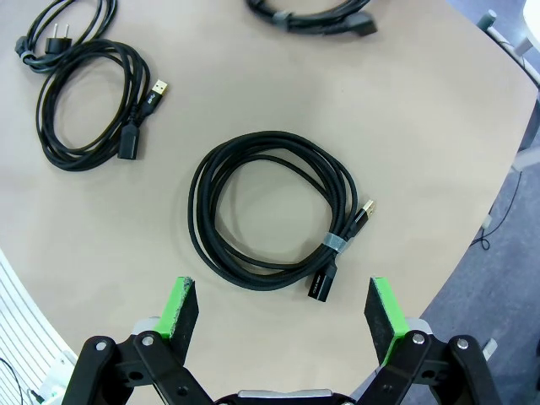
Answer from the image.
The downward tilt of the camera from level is 83 degrees.
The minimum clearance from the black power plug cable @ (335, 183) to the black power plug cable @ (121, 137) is 6.0 centimetres.
